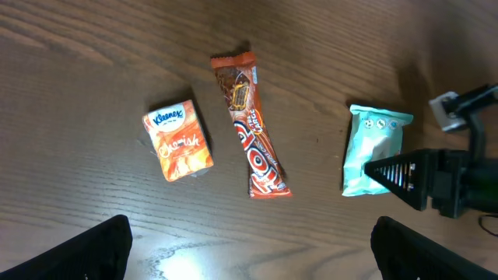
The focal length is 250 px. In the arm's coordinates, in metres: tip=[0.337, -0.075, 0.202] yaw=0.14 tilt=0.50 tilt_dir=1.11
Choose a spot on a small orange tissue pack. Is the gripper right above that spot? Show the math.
Small orange tissue pack: pixel (178, 140)
Where the gripper would land: (199, 165)
Offset right in the picture ≈ -0.022 m
Offset up in the picture ≈ 0.026 m
Picture right, in the arm's axes = (cos(yaw), sin(yaw)) = (cos(0.14), sin(0.14)) = (0.990, 0.140)
Picture up, in the arm's axes = (-sin(yaw), cos(yaw)) = (-0.140, 0.990)
Move = offset right · picture right + offset up · picture up = -0.022 · (0.990, 0.140) + 0.026 · (-0.140, 0.990) = (-0.025, 0.023) m
Goal = tip + move = (0.337, -0.075) + (-0.025, 0.023) = (0.312, -0.052) m
Length of the move = √((-0.025)² + 0.023²) = 0.034 m
Lined up (within 0.02 m)? 0.034 ≥ 0.02, so no
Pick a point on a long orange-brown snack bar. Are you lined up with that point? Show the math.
Long orange-brown snack bar: pixel (253, 127)
Where the gripper would land: (199, 165)
Offset right in the picture ≈ 0.061 m
Offset up in the picture ≈ 0.039 m
Picture right, in the arm's axes = (cos(yaw), sin(yaw)) = (cos(0.14), sin(0.14)) = (0.990, 0.140)
Picture up, in the arm's axes = (-sin(yaw), cos(yaw)) = (-0.140, 0.990)
Move = offset right · picture right + offset up · picture up = 0.061 · (0.990, 0.140) + 0.039 · (-0.140, 0.990) = (0.055, 0.047) m
Goal = tip + move = (0.337, -0.075) + (0.055, 0.047) = (0.392, -0.028) m
Length of the move = √(0.055² + 0.047²) = 0.072 m
Lined up (within 0.02 m)? 0.072 ≥ 0.02, so no
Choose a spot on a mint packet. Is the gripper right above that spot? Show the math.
Mint packet: pixel (372, 152)
Where the gripper would land: (199, 165)
Offset right in the picture ≈ 0.226 m
Offset up in the picture ≈ 0.008 m
Picture right, in the arm's axes = (cos(yaw), sin(yaw)) = (cos(0.14), sin(0.14)) = (0.990, 0.140)
Picture up, in the arm's axes = (-sin(yaw), cos(yaw)) = (-0.140, 0.990)
Move = offset right · picture right + offset up · picture up = 0.226 · (0.990, 0.140) + 0.008 · (-0.140, 0.990) = (0.223, 0.040) m
Goal = tip + move = (0.337, -0.075) + (0.223, 0.040) = (0.560, -0.035) m
Length of the move = √(0.223² + 0.040²) = 0.227 m
Lined up (within 0.02 m)? 0.227 ≥ 0.02, so no
